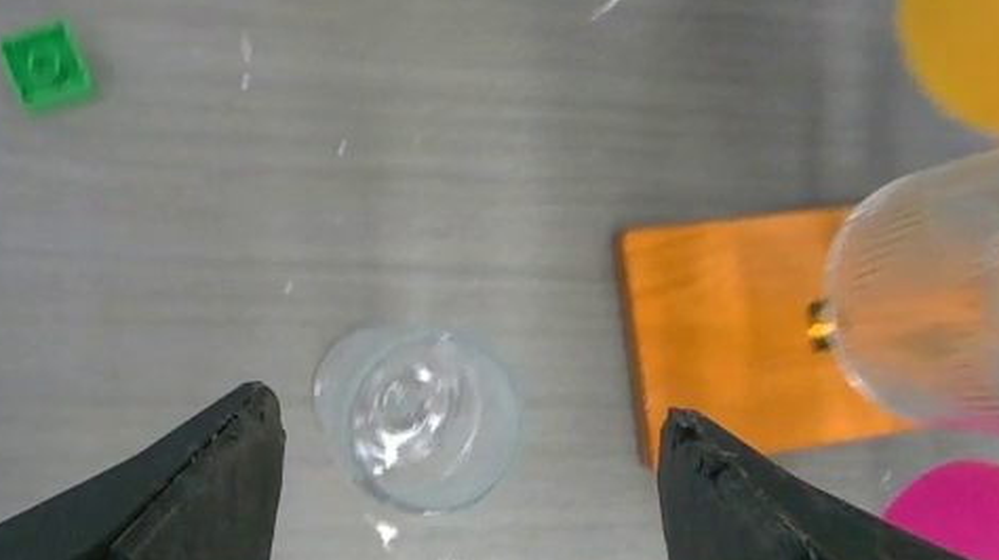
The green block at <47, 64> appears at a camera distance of 413 mm.
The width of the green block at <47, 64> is 34 mm.
